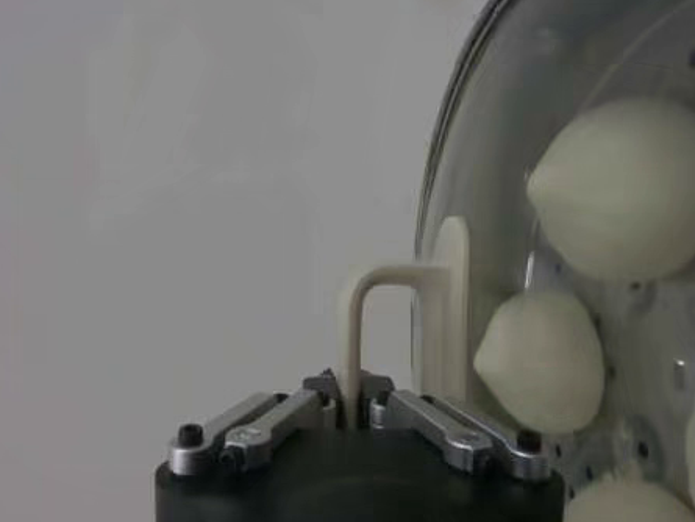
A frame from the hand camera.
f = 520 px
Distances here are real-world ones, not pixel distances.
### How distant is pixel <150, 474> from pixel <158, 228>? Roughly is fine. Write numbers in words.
two hundred twenty-eight millimetres

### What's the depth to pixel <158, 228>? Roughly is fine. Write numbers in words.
four hundred seventy-three millimetres

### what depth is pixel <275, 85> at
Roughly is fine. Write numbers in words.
four hundred ninety-one millimetres

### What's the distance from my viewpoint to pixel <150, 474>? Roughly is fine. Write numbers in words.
four hundred seventy millimetres

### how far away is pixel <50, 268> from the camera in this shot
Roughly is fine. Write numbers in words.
four hundred sixty millimetres

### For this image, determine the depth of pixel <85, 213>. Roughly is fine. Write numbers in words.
four hundred sixty-five millimetres

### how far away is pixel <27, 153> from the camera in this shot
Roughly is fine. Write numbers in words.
four hundred fifty-nine millimetres

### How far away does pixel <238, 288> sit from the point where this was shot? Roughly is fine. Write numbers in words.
four hundred eighty-three millimetres

